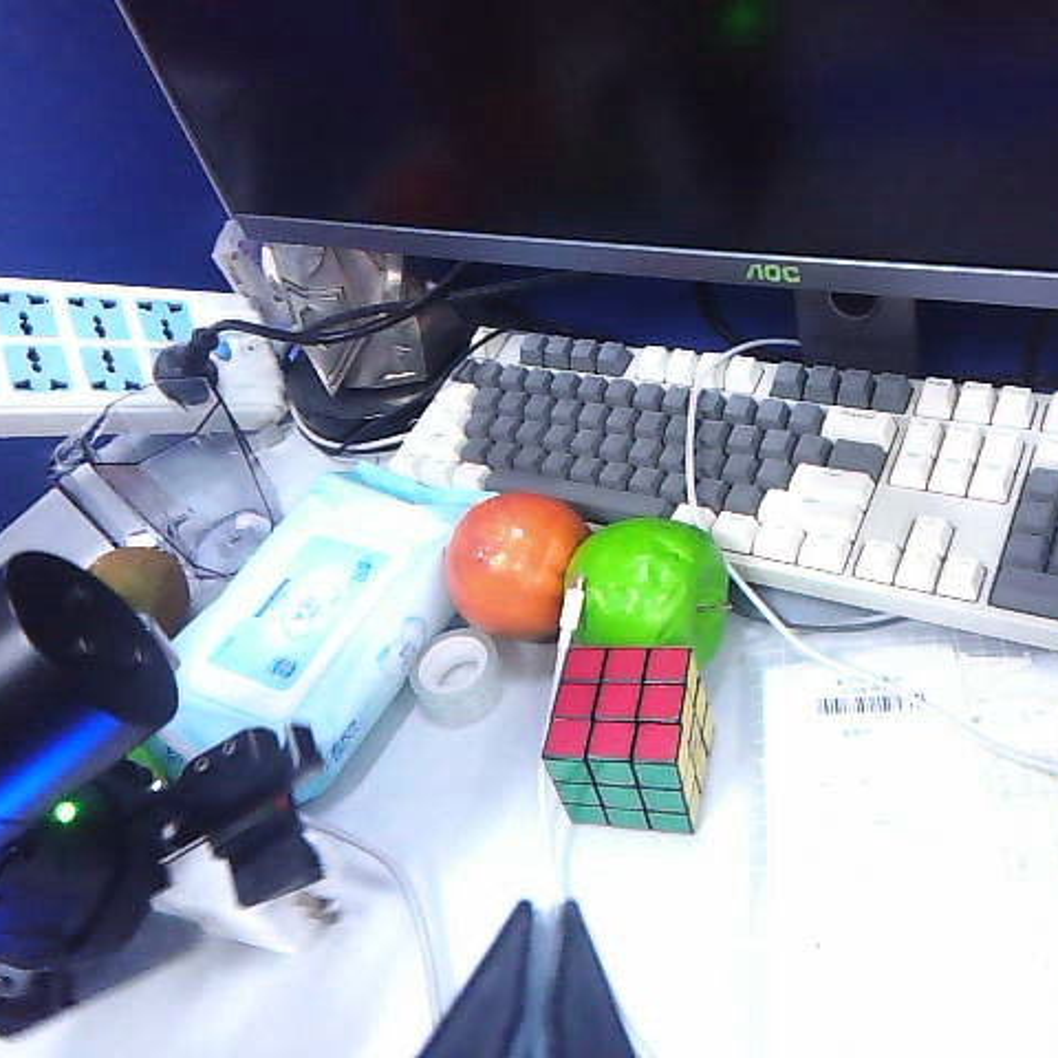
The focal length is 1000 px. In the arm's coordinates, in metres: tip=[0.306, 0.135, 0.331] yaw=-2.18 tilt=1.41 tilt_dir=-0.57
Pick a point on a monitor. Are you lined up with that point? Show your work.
Monitor: at (772, 274)
Spot straight below the gripper: below the picture
Error right in the picture: about 0.035 m
Error up in the picture: about 0.341 m
Picture right, in the arm's axes = (cos(yaw), sin(yaw)) = (cos(-2.18), sin(-2.18)) = (-0.572, -0.820)
Picture up, in the arm's axes = (-sin(yaw), cos(yaw)) = (0.820, -0.572)
Move = error right * picture right + error up * picture up = 0.035 * (-0.572, -0.820) + 0.341 * (0.820, -0.572) = (0.260, -0.224) m
Target = tip + move = (0.306, 0.135) + (0.260, -0.224) = (0.566, -0.089) m
Length of the move = sqrt(0.260^2 + (-0.224)^2) = 0.343 m
Lined up (within 0.02 m)? 0.343 >= 0.02, so no
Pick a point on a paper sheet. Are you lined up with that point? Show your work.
Paper sheet: at (957, 816)
Spot straight below the gripper: below the picture
Error right in the picture: about 0.078 m
Error up in the picture: about 0.186 m
Picture right, in the arm's axes = (cos(yaw), sin(yaw)) = (cos(-2.18), sin(-2.18)) = (-0.572, -0.820)
Picture up, in the arm's axes = (-sin(yaw), cos(yaw)) = (0.820, -0.572)
Move = error right * picture right + error up * picture up = 0.078 * (-0.572, -0.820) + 0.186 * (0.820, -0.572) = (0.108, -0.170) m
Target = tip + move = (0.306, 0.135) + (0.108, -0.170) = (0.414, -0.035) m
Length of the move = sqrt(0.108^2 + (-0.170)^2) = 0.201 m
Lined up (within 0.02 m)? 0.201 >= 0.02, so no
